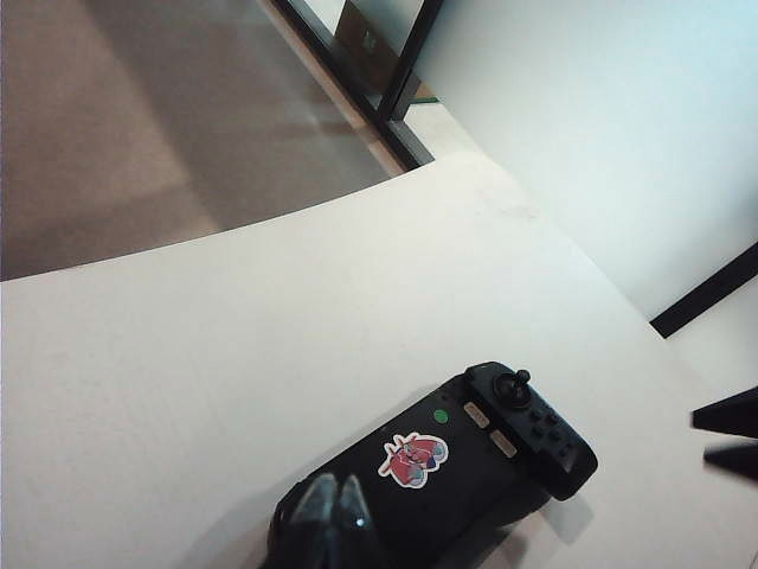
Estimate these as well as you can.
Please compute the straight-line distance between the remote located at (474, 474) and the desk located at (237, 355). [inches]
That's roughly 7.0 in.
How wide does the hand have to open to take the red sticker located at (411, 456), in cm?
About 3.4 cm.
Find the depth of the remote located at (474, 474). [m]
Roughly 0.344 m from the viewpoint.
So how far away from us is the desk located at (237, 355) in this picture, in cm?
About 37.1 cm from the camera.
